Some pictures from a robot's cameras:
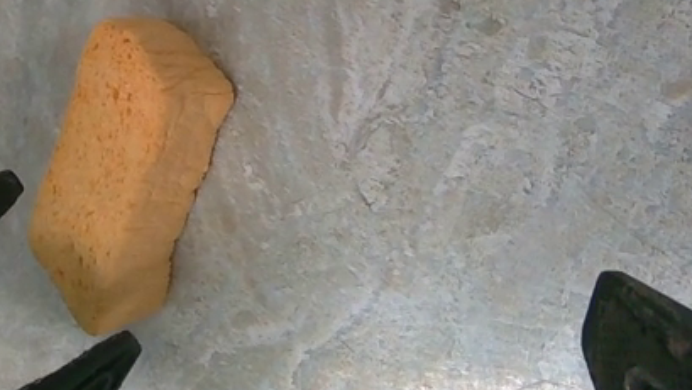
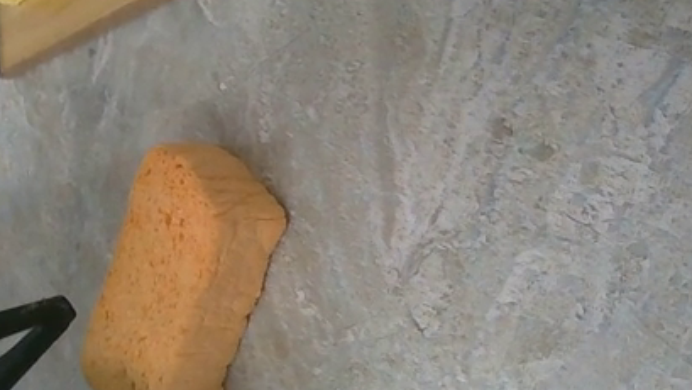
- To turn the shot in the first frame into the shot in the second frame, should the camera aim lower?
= no
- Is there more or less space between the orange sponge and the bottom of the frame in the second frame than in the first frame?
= less
